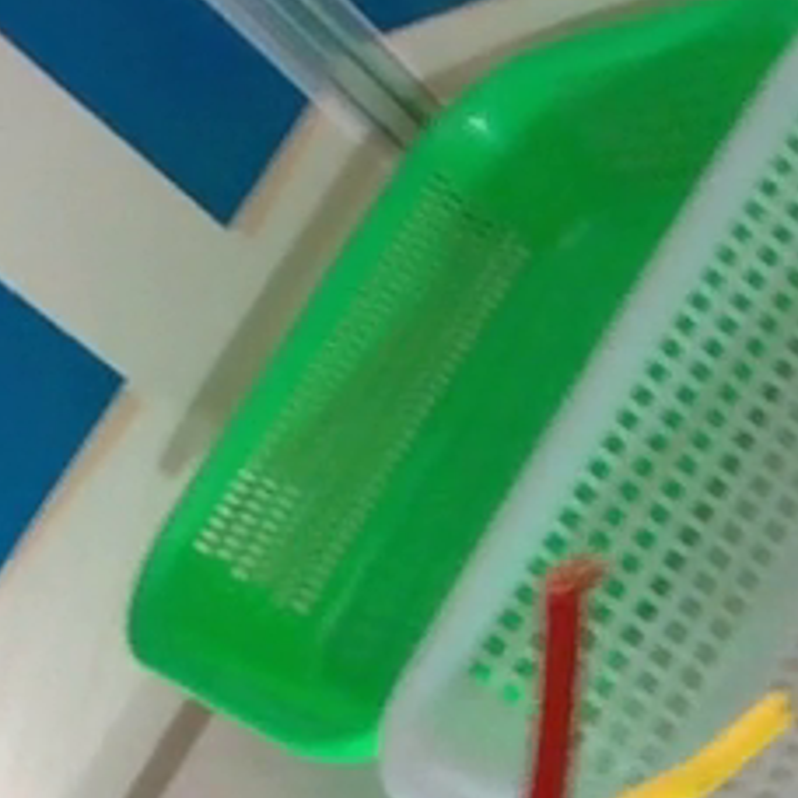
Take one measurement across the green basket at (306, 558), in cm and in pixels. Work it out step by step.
Physical size ≈ 37.2 cm
Opposite edges: (224, 713), (639, 19)
Size in the image = √((639 − 224)² + (713 − 19)²) = 809 px
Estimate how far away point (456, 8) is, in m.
0.747
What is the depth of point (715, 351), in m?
0.494
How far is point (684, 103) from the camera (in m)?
0.644
